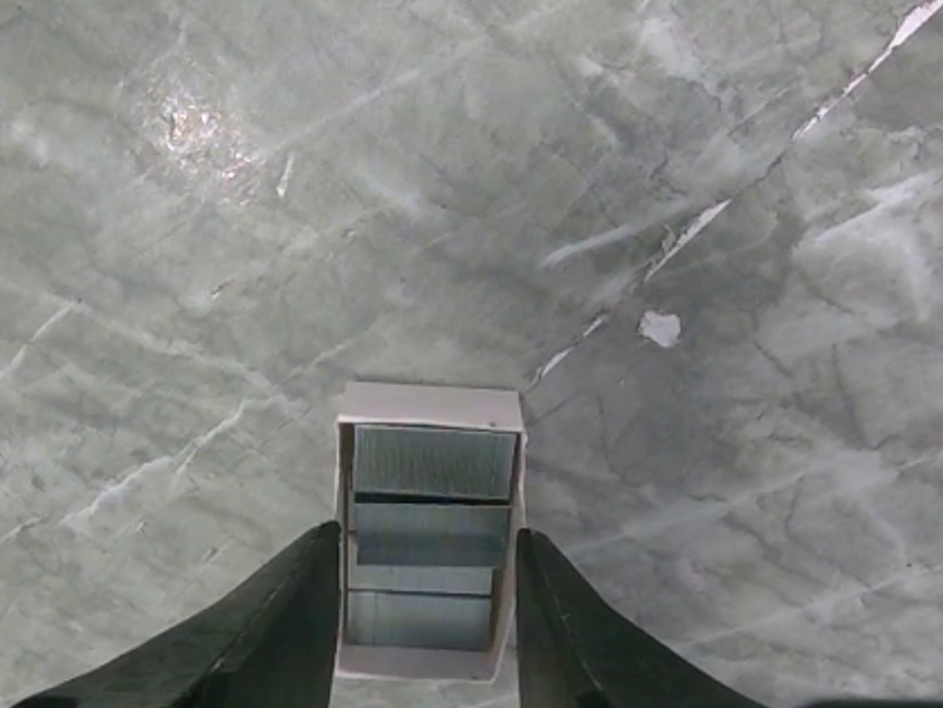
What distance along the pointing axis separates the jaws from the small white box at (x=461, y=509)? 0.5 centimetres ahead.
